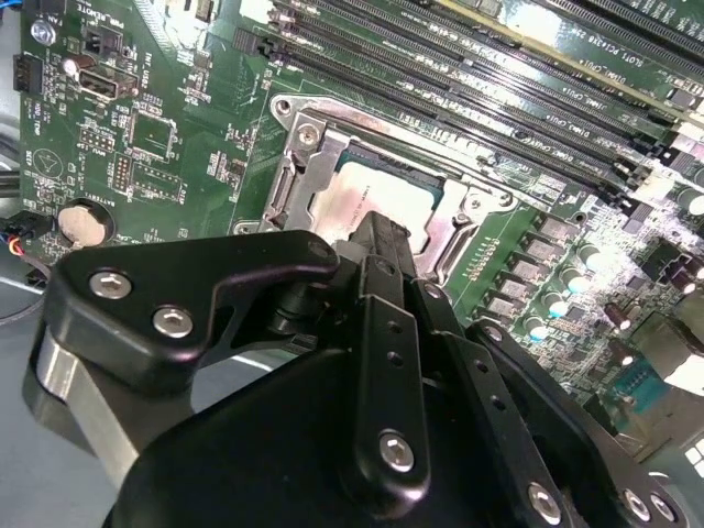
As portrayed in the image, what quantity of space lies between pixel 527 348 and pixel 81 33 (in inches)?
9.06

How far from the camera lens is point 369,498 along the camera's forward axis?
0.06 metres

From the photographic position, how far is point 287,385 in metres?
0.07

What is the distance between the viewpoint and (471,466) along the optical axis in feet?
0.25

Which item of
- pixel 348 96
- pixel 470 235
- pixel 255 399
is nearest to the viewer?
pixel 255 399

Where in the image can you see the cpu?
(358, 204)

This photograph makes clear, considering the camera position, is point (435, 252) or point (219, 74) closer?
point (219, 74)

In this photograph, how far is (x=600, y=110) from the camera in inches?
6.15

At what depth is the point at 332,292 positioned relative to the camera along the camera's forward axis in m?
0.11

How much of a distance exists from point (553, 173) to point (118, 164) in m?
0.18

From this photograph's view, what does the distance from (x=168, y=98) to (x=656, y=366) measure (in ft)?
0.76

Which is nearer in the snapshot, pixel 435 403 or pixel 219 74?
pixel 435 403

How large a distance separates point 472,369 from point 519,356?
0.093 feet

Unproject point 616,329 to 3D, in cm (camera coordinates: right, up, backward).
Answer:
(12.7, -3.2, -20.5)

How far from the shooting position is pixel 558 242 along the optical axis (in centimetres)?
18.3

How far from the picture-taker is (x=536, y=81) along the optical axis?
0.15 m

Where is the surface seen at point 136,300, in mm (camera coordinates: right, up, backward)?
(-35, -6, -70)

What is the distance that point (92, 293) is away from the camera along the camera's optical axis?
6.7cm
